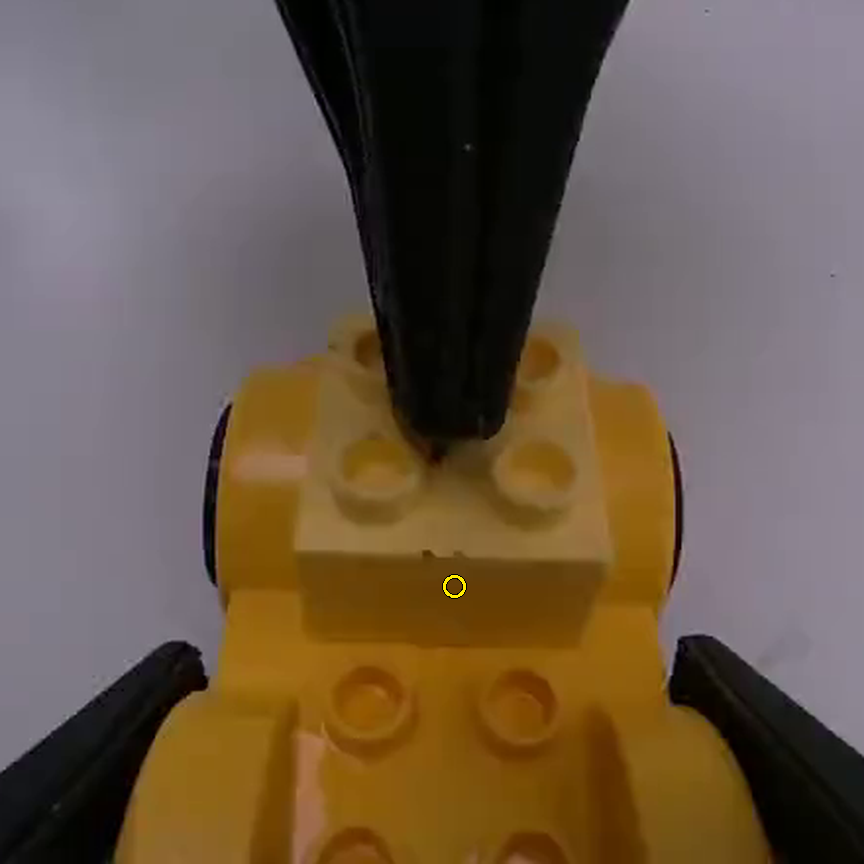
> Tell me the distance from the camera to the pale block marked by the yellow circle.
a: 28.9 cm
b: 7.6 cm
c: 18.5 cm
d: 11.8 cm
b
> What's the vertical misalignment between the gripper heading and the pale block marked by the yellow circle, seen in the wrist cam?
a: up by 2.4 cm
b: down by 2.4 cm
a
